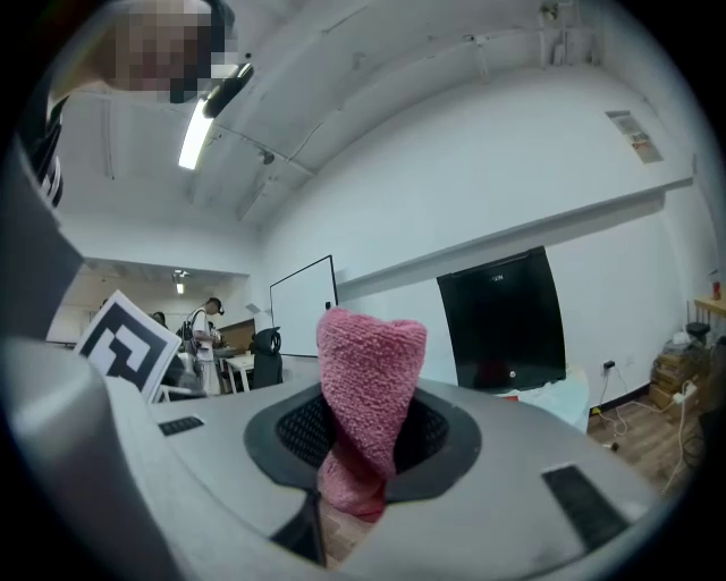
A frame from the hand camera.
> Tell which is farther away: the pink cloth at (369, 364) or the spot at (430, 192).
The spot at (430, 192)
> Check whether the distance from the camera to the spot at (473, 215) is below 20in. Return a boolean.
False
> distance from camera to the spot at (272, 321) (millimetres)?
2009mm
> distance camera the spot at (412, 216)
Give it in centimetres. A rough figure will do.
119cm
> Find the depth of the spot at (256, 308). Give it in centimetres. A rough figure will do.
253cm
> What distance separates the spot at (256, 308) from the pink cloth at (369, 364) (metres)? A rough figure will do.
3.05m
